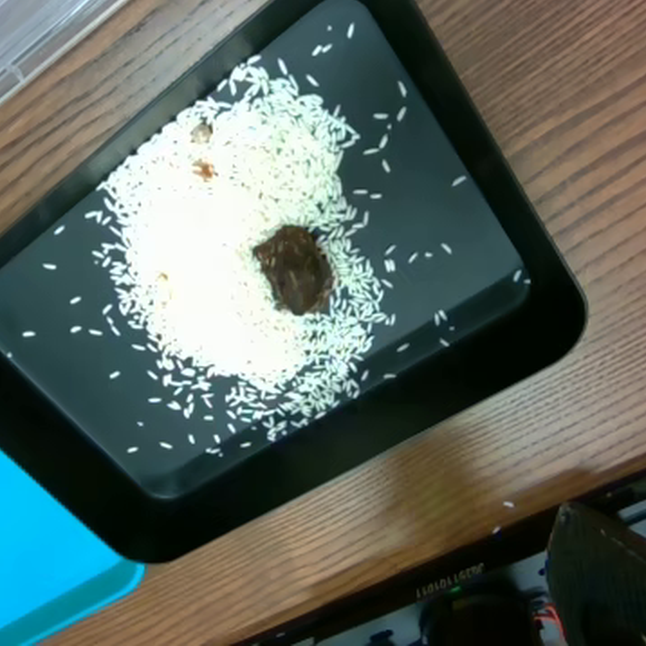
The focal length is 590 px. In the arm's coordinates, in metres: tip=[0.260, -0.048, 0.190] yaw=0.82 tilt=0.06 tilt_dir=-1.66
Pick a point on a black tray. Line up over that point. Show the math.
Black tray: at (159, 500)
Going straight down, the gripper lands at: (288, 203)
Offset right in the picture: about -0.076 m
Offset up in the picture: about -0.186 m
Picture right, in the arm's axes = (cos(yaw), sin(yaw)) = (cos(0.82), sin(0.82)) = (0.682, 0.731)
Picture up, in the arm's axes = (-sin(yaw), cos(yaw)) = (-0.731, 0.682)
Move = offset right * picture right + offset up * picture up = -0.076 * (0.682, 0.731) + (-0.186) * (-0.731, 0.682) = (0.084, -0.182) m
Goal = tip + move = (0.260, -0.048) + (0.084, -0.182) = (0.344, -0.230) m
Distance to move = sqrt(0.084^2 + (-0.182)^2) = 0.200 m
Lined up before moving (within 0.02 m)? 0.200 >= 0.02, so no
